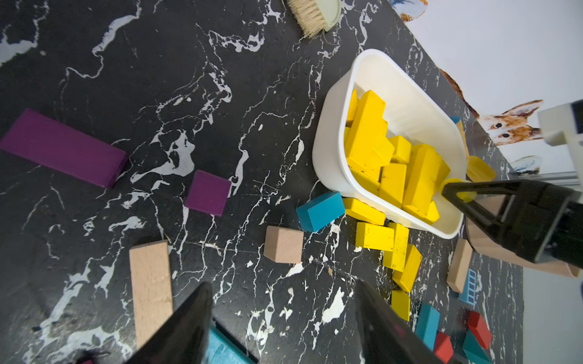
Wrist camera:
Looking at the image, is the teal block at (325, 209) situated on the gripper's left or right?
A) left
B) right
B
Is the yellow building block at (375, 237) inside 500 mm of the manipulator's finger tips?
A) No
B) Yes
B
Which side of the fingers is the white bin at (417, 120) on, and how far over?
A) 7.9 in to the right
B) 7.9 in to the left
A
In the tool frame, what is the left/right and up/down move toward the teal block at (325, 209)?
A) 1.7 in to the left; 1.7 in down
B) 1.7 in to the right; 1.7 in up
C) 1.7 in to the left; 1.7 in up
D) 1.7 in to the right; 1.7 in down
D
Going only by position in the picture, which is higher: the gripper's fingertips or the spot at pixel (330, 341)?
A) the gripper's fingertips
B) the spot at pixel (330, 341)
A
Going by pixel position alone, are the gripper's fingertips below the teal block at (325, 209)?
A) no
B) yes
B
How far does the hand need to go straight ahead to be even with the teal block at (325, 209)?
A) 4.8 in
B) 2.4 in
A
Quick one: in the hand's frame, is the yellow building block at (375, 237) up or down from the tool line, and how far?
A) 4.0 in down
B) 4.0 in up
A
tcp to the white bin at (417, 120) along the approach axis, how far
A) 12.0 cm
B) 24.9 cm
B
